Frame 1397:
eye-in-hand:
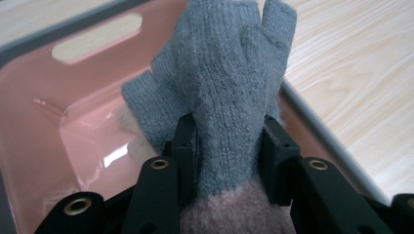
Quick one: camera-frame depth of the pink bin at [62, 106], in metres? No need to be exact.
0.22
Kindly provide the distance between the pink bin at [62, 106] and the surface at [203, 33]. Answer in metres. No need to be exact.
0.20
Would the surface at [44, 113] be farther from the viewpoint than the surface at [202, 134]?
Yes.
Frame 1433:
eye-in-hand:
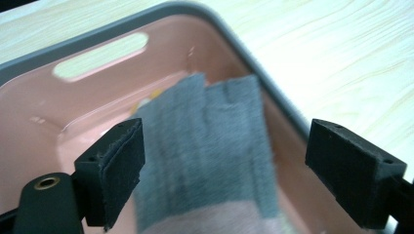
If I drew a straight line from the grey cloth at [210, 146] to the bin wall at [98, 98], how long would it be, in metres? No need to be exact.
0.13
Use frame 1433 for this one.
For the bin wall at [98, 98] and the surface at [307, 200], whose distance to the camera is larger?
bin wall at [98, 98]
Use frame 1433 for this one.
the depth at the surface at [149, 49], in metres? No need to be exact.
0.20
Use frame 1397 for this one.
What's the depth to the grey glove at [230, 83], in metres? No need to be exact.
0.09
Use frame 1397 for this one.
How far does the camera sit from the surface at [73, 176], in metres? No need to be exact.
0.21
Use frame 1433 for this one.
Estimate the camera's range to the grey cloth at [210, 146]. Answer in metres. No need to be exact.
0.16
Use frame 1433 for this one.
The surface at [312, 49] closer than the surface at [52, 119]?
No.
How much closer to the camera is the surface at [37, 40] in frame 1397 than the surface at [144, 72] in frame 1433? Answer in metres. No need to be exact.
0.06
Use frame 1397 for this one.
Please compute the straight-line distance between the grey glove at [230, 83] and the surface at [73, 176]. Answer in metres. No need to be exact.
0.20
